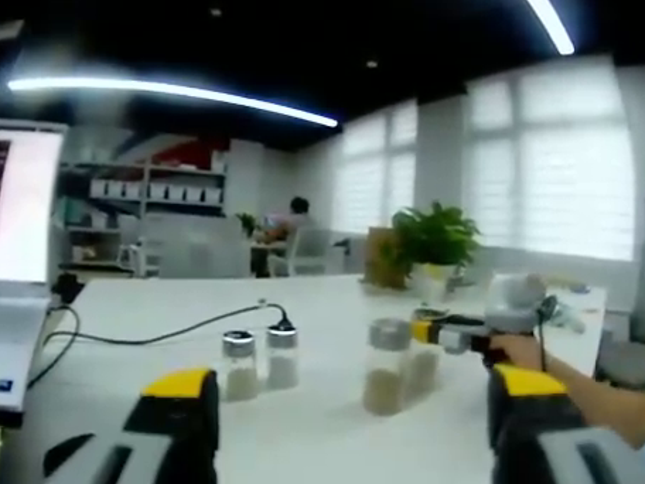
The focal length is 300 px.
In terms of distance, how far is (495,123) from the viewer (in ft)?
7.619

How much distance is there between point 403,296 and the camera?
42.10 inches

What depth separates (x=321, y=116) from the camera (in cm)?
401.7

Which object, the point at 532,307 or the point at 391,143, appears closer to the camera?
the point at 532,307

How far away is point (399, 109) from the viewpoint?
3470mm

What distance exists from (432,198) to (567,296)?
210.0 cm

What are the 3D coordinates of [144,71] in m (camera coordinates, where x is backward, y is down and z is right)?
(-2.887, -2.199, -2.409)

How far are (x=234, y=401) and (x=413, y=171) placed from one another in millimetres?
3297

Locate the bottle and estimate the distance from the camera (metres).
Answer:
[386, 367], 0.334 metres

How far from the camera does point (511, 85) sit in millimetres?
2121

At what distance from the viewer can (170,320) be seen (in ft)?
2.033

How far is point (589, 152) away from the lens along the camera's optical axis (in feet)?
5.114

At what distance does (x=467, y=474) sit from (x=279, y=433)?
0.214 m

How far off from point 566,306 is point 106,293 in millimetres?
1441

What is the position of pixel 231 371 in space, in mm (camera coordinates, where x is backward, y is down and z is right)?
(-352, 169, -124)

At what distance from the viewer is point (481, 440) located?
0.837 feet

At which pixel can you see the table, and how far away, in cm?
(318, 473), 22.7 cm

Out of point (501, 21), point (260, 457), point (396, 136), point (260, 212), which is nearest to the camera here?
point (260, 457)
